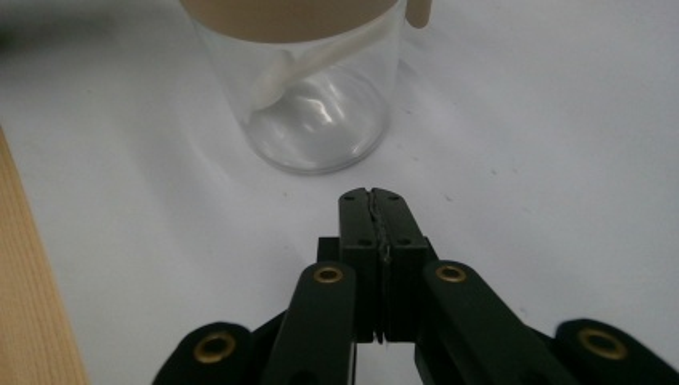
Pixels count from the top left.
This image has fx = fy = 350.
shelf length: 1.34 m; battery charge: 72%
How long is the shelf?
The shelf is 1.34 m long.
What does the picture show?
A closed black gripper points toward a clear container with a tan top and a pale, spoon-like item inside, on a white surface.
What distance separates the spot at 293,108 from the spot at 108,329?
Estimated: 13.0 centimeters.
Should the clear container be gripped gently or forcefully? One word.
Gently
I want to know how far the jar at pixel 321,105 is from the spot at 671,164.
Close to 17.4 centimeters.
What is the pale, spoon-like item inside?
It is inside the clear container.
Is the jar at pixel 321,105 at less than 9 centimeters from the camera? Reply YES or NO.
NO
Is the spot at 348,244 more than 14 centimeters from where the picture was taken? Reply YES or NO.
NO
